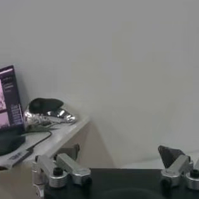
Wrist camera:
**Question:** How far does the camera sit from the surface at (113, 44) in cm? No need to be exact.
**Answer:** 72cm

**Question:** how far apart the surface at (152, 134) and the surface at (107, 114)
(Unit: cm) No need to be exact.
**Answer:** 18cm

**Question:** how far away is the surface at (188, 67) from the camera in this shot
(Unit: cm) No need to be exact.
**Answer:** 67cm

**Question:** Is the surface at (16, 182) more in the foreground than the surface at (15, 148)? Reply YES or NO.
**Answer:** NO

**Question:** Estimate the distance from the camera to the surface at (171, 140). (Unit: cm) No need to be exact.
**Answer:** 73cm

